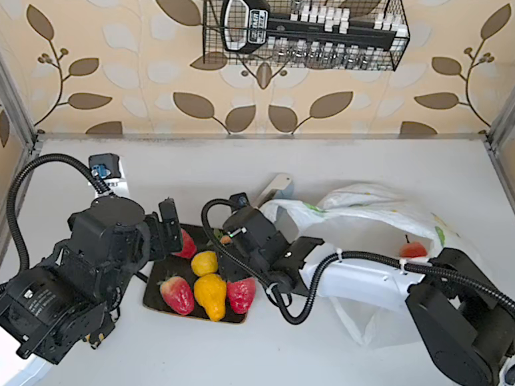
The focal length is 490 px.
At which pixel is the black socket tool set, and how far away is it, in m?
(328, 34), 0.836 m
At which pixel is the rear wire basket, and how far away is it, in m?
(249, 20), 0.850 m
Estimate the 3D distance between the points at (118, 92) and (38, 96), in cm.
19.9
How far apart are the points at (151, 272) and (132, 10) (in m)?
0.533
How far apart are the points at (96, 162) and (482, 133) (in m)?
1.050
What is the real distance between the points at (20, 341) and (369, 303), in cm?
39.4
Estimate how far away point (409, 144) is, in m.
1.228
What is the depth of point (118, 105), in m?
1.193
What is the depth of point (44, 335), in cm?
44.1
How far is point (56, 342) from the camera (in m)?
0.455
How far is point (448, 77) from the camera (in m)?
1.130
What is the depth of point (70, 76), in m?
1.130
